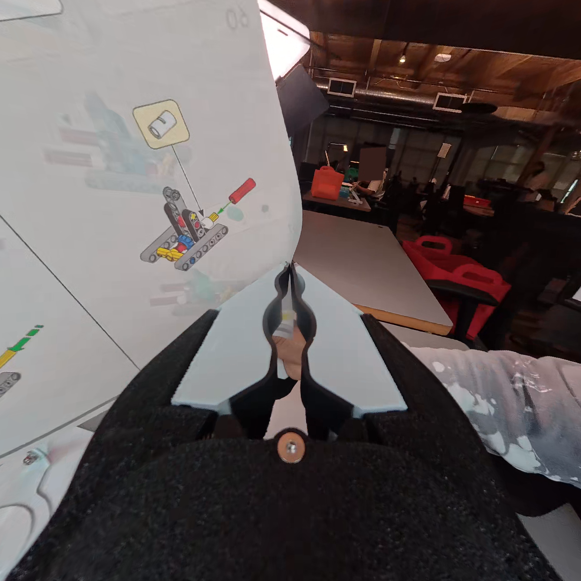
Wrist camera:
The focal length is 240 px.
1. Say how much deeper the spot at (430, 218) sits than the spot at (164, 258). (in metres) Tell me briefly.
Roughly 4.303 m.
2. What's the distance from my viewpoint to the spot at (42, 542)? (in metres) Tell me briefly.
0.042 m from the camera.
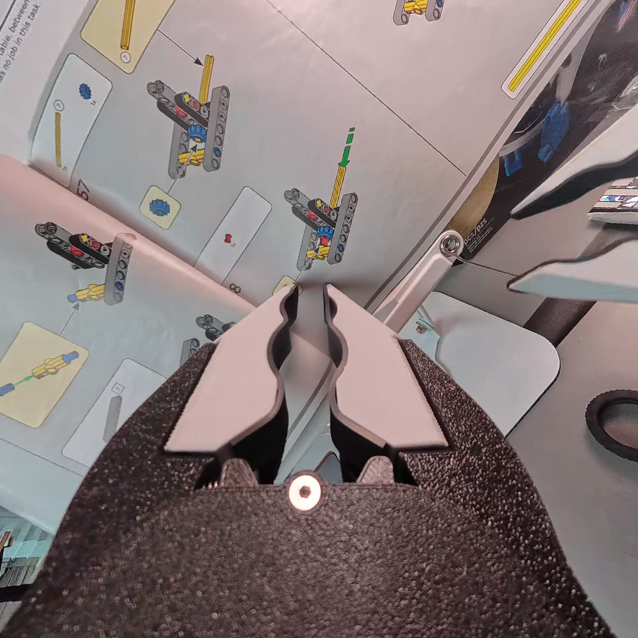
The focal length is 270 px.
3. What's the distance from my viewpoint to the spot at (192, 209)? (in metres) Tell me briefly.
0.135 m from the camera.
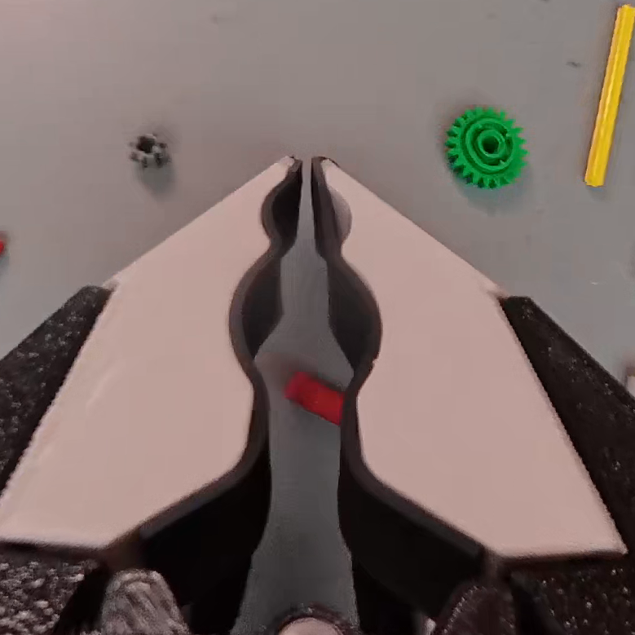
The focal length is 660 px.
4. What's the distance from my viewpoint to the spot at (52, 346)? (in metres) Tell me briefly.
0.087 m from the camera.
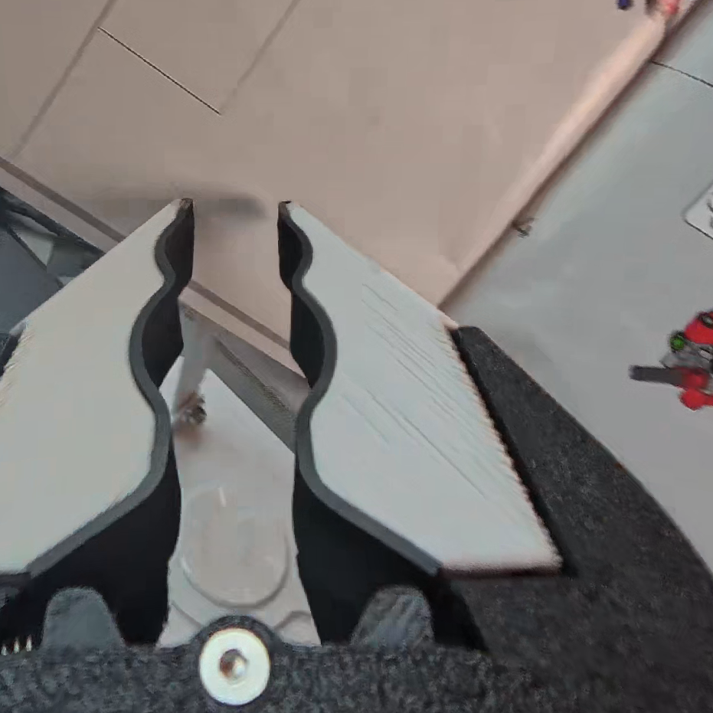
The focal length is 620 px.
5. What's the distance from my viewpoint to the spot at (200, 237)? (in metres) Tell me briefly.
0.157 m from the camera.
